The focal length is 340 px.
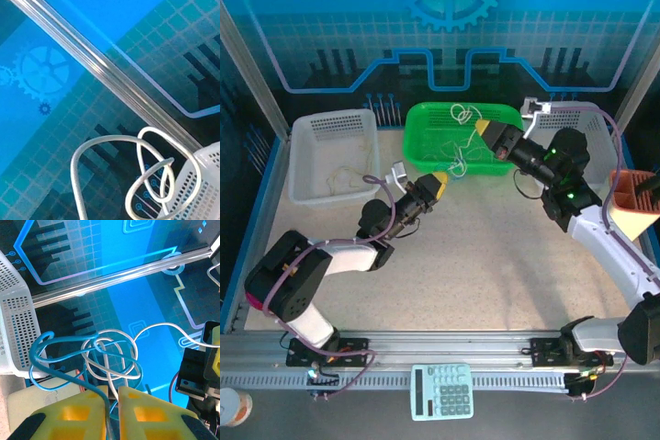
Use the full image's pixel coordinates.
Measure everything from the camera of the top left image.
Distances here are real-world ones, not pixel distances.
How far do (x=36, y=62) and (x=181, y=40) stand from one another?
0.343 meters

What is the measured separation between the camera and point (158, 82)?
800 mm

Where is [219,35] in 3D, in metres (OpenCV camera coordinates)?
(0.185, -0.126, 0.594)

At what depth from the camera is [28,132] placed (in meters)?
0.762

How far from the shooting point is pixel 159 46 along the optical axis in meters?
0.702

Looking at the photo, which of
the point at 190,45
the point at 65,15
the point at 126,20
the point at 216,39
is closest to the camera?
the point at 216,39

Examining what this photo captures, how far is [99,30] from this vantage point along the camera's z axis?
777 mm

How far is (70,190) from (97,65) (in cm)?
30.9

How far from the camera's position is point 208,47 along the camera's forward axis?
2.066 feet

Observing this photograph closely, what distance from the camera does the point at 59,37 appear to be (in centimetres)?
82.2

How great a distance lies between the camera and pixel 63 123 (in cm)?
79.9

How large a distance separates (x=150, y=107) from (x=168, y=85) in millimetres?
107

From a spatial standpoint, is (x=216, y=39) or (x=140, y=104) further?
(x=140, y=104)

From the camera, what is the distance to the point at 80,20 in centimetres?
79.1

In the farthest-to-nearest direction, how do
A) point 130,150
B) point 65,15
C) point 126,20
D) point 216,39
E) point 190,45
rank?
point 130,150 > point 65,15 > point 126,20 > point 190,45 > point 216,39

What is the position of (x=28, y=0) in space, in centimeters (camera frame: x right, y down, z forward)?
(-19.2, -25.7, 79.5)

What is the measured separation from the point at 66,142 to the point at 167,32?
0.336m

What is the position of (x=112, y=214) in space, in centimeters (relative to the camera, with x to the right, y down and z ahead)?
(0.5, 25.3, 80.3)

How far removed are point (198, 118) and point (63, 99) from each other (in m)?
0.325

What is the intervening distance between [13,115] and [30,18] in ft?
0.795

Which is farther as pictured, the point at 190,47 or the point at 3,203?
the point at 3,203

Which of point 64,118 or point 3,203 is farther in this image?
point 64,118

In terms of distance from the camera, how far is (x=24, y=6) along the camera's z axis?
80.3 centimetres
